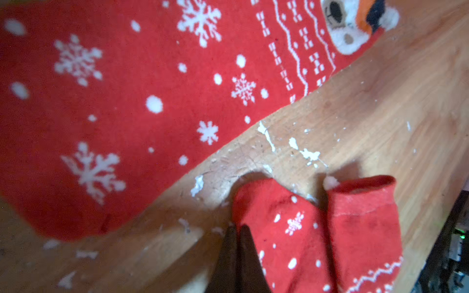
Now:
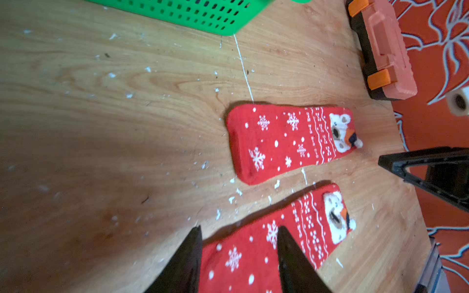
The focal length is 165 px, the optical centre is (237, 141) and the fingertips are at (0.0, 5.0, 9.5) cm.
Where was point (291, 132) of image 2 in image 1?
[199, 53]
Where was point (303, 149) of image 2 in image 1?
[249, 85]
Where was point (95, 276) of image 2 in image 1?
out of view
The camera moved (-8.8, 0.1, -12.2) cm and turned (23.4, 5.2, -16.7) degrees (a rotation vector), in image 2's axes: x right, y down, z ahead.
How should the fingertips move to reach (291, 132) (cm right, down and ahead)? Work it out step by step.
In image 1: (199, 53)
Lens distortion: small
Without the rotation = (199, 53) rotated by (-23.4, -5.2, 16.7) degrees = (204, 118)
Parallax in x = 204 - 291 = -87 px
Pixels from centre = 204 - 237 = -33 px
Depth = (focal length · move right - pixels from centre · move ahead) / parallax = (165 · (-8.8) - (-33) · (-12.2)) / (-87) = (-1452 - 402.6) / (-87) = -1854.6 / (-87) = 21.3 cm
Right of the camera = (x - centre x) · depth / focal length = (291 - 237) · 21.3 / 165 = 7.0 cm
Down from the camera = (y - centre y) · depth / focal length = (132 - 141) · 21.3 / 165 = -1.2 cm
Offset = (right, down, depth) - fingertips = (7.0, -1.2, 21.3) - (0.0, 5.0, 9.5) = (7.0, -6.2, 11.8) cm
Between the fingers? no
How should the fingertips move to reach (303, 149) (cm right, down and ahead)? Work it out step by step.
In image 1: (249, 85)
Lens distortion: small
Without the rotation = (249, 85) rotated by (-23.4, -5.2, 16.7) degrees = (239, 157)
Parallax in x = 239 - 303 = -64 px
Pixels from centre = 239 - 237 = 2 px
Depth = (focal length · move right - pixels from centre · move ahead) / parallax = (165 · (-8.8) - 2 · (-12.2)) / (-64) = (-1452 - (-24.4)) / (-64) = -1427.6 / (-64) = 22.3 cm
Right of the camera = (x - centre x) · depth / focal length = (303 - 237) · 22.3 / 165 = 8.9 cm
Down from the camera = (y - centre y) · depth / focal length = (149 - 141) · 22.3 / 165 = 1.1 cm
Offset = (right, down, depth) - fingertips = (8.9, 1.1, 22.3) - (0.0, 5.0, 9.5) = (8.9, -3.9, 12.8) cm
Between the fingers? no
